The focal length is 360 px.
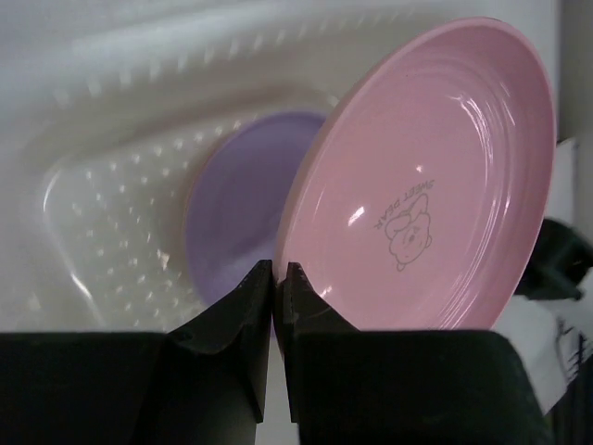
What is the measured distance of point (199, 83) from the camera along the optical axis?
27.4 cm

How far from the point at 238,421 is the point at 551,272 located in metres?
0.383

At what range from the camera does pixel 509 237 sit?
229 mm

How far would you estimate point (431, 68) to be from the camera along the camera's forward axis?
6.11 inches

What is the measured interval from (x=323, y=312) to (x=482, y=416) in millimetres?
61

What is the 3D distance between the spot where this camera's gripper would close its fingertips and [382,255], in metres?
0.054

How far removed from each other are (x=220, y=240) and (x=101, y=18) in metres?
0.172

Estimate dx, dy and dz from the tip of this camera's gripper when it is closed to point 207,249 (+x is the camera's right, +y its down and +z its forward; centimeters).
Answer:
(-6.7, 0.1, 13.6)

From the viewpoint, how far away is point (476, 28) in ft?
0.485

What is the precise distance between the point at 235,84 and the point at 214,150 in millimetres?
55

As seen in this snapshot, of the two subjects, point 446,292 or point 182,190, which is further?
point 182,190

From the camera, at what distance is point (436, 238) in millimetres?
201

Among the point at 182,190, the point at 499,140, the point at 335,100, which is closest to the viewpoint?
the point at 499,140

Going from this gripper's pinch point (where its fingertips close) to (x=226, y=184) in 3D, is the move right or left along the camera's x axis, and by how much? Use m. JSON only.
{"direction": "left", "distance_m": 0.051}

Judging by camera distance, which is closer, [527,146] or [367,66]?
[527,146]

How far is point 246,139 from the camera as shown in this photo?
0.939 ft

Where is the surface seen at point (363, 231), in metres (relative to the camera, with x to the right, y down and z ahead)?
(0.030, 0.002, 0.166)

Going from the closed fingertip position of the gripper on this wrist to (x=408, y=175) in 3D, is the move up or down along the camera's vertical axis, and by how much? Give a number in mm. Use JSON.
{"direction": "up", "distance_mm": 41}

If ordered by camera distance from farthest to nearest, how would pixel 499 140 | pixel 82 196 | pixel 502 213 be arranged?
pixel 82 196
pixel 502 213
pixel 499 140

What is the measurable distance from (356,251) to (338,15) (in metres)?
0.249

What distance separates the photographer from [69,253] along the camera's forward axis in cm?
25.8

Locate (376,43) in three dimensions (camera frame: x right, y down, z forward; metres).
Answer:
(0.074, -0.175, 0.342)

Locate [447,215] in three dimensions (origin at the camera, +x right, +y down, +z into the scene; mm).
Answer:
(82, -7, 200)

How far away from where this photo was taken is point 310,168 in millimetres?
128

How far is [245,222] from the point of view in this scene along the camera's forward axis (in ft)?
0.992

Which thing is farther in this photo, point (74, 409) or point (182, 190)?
point (182, 190)

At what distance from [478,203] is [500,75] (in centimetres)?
7.1
